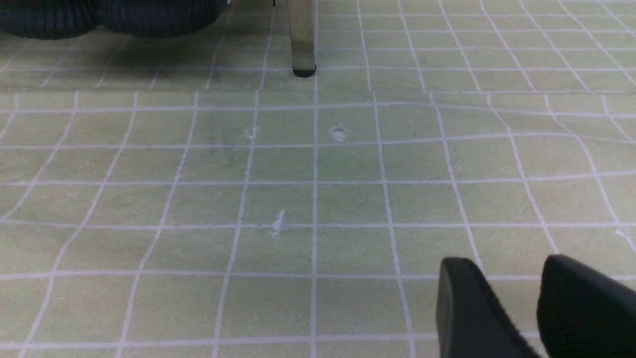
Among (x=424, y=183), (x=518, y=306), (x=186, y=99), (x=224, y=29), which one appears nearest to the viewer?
(x=518, y=306)

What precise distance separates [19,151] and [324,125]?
0.859ft

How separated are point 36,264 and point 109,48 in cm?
33.0

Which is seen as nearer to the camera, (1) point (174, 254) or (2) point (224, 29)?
(1) point (174, 254)

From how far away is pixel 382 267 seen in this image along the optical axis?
0.945 ft

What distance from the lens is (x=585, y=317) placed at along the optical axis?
9.9 cm

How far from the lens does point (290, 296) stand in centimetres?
27.4

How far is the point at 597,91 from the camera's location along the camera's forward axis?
1.432 feet

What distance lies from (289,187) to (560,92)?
0.285m

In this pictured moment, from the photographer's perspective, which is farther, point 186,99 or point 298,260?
point 186,99

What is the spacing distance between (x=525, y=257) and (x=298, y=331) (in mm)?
152

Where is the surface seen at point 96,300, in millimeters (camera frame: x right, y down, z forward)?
(-140, 68, 274)

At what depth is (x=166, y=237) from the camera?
31.1cm

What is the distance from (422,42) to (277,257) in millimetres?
352

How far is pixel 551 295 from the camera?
111 millimetres

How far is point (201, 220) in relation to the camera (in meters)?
0.321

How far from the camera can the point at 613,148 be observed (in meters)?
0.367

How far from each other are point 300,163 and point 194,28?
0.556 ft

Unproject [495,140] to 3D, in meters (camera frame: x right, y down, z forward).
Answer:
(0.140, -0.039, 0.377)

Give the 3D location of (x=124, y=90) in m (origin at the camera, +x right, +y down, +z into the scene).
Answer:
(-0.203, -0.097, 0.453)

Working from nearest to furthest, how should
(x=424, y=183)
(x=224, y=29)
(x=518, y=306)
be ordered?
1. (x=518, y=306)
2. (x=424, y=183)
3. (x=224, y=29)

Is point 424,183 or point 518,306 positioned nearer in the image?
point 518,306

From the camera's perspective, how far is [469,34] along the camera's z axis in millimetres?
538
